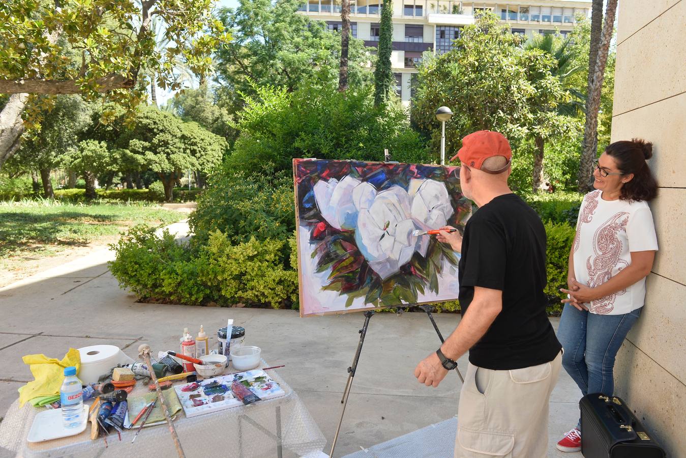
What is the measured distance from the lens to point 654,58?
8.57ft

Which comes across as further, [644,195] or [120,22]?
[120,22]

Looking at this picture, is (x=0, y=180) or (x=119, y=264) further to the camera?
(x=0, y=180)

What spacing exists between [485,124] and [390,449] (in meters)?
12.7

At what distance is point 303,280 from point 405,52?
55.8 metres

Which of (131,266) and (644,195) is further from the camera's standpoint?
(131,266)

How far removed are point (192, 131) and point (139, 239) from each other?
64.0 ft

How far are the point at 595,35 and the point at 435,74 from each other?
4.29 metres

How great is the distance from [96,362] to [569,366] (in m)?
2.62

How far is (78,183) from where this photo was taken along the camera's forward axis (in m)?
45.7

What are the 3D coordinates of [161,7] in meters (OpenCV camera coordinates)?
(-3.40, -4.13, 9.22)

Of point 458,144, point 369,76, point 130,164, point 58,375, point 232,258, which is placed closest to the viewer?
point 58,375

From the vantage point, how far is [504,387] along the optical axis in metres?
1.84

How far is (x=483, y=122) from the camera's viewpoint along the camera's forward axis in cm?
1423

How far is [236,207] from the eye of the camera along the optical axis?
22.4 feet

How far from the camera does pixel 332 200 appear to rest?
346 cm

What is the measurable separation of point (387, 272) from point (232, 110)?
28.4 metres

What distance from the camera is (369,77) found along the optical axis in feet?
105

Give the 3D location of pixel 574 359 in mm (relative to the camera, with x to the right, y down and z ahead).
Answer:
(1321, 744, 2812)

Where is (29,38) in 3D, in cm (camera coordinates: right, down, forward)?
(-464, -281, 729)

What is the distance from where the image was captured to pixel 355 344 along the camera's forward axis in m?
5.04

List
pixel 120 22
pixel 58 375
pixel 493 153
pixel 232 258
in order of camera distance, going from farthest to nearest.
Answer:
pixel 120 22 → pixel 232 258 → pixel 58 375 → pixel 493 153

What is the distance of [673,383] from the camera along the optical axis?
93.7 inches
